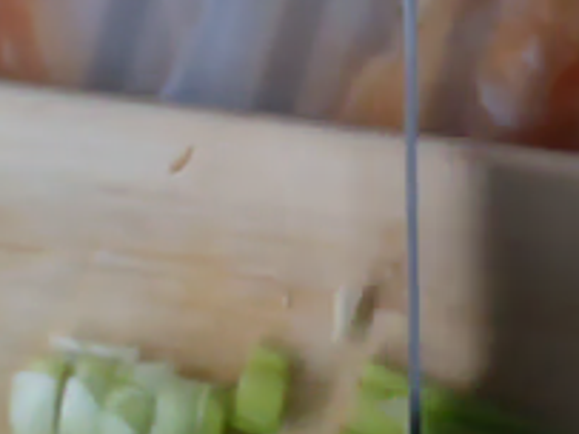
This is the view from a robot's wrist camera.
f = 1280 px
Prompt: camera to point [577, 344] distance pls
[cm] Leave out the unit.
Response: 29.2

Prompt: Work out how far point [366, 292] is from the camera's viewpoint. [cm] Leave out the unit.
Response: 29.5

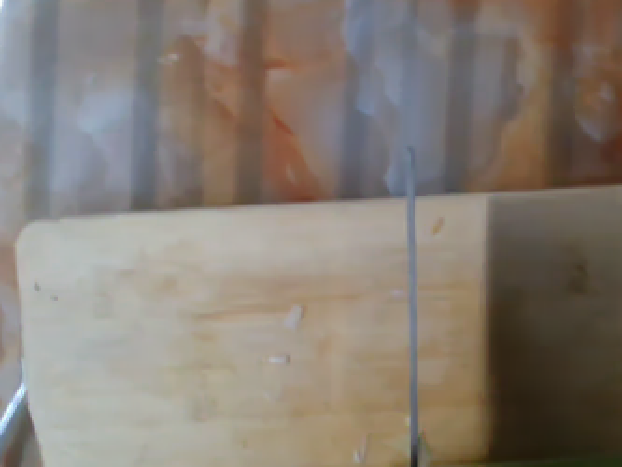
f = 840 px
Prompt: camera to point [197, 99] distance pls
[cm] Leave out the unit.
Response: 32.9

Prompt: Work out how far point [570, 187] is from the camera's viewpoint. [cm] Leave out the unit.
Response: 29.4

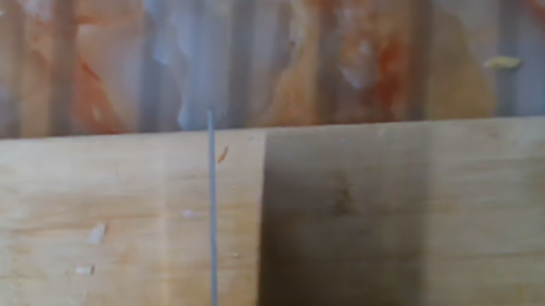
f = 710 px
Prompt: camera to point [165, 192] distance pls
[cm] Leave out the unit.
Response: 29.7

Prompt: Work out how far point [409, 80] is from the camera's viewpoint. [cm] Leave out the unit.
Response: 32.6

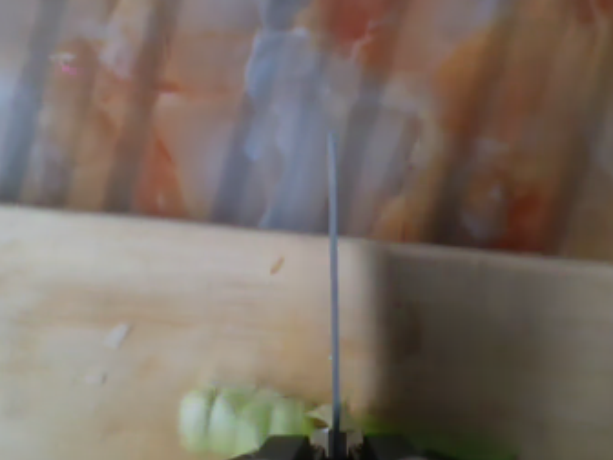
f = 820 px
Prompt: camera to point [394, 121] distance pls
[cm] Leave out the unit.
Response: 30.0

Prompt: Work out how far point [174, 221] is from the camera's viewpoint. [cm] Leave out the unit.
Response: 29.6

